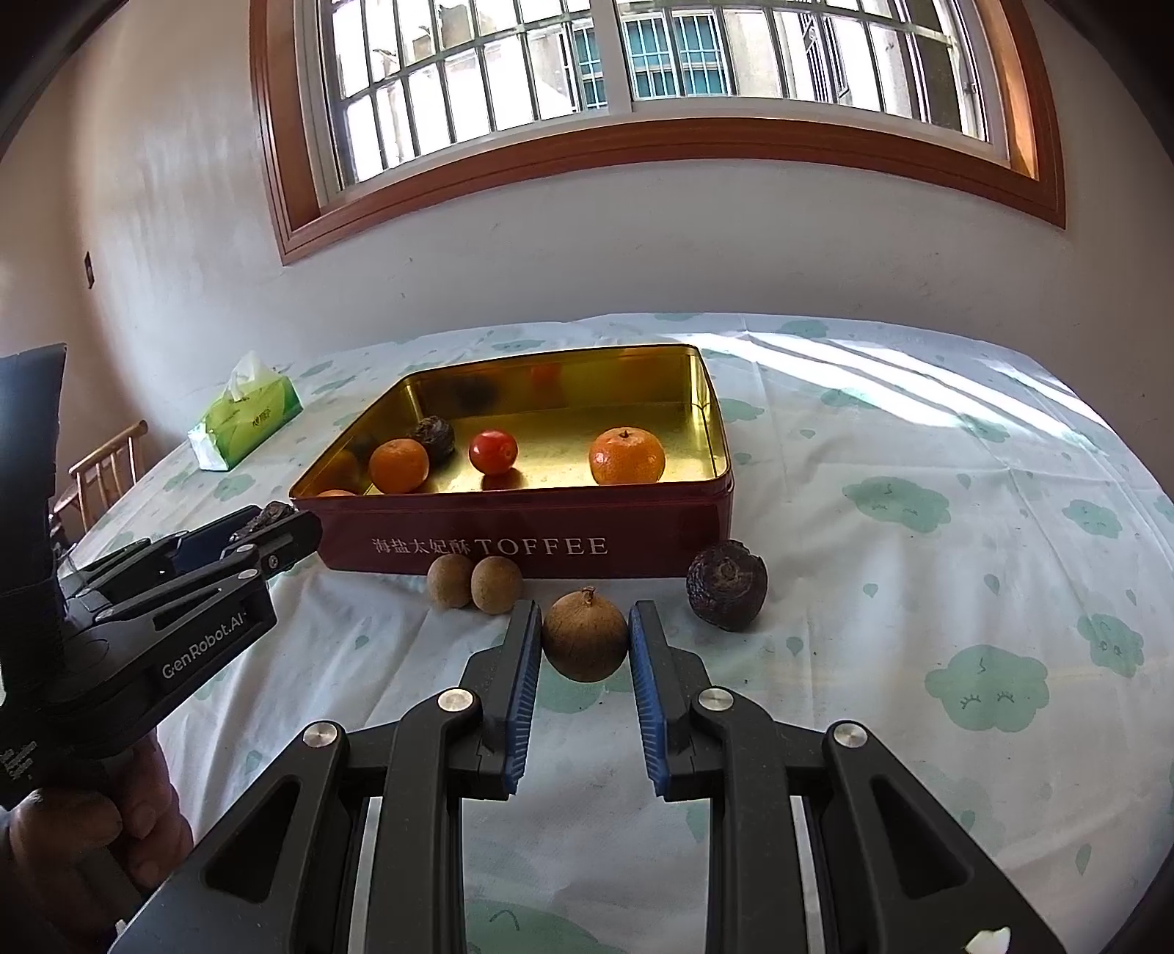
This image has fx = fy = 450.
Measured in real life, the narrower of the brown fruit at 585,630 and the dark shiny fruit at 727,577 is the brown fruit.
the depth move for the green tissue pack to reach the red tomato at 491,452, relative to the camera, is closer
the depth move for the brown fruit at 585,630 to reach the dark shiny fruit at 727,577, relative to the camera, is farther
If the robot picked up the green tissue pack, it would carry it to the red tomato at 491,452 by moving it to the right in the frame.
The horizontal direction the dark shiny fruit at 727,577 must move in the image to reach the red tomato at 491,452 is left.
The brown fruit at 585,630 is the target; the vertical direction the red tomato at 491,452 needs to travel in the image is down.
